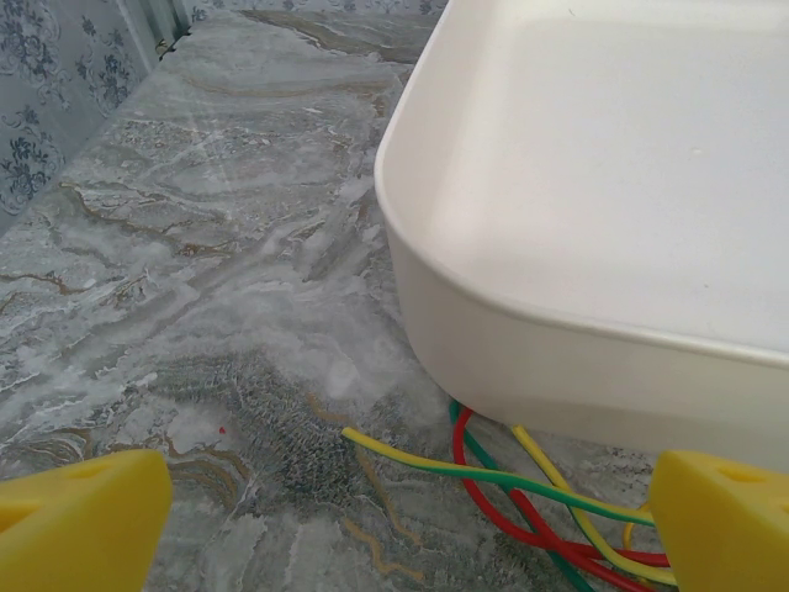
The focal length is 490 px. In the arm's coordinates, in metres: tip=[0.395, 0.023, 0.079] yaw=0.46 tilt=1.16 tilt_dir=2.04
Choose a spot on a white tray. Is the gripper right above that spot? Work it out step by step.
White tray: at (582, 167)
Going straight down, the gripper lands at: (412, 556)
Error right in the image ≈ 0.089 m
Error up in the image ≈ 0.175 m
Image right, in the arm's axes = (cos(yaw), sin(yaw)) = (cos(0.46), sin(0.46)) = (0.896, 0.444)
Image up, in the arm's axes = (-sin(yaw), cos(yaw)) = (-0.444, 0.896)
Move = error right × image right + error up × image up = 0.089 × (0.896, 0.444) + 0.175 × (-0.444, 0.896) = (0.002, 0.196) m
New position = tip + move = (0.395, 0.023) + (0.002, 0.196) = (0.397, 0.219) m
Distance to move = √(0.002² + 0.196²) = 0.196 m
Lined up (within 0.02 m)? 0.196 ≥ 0.02, so no
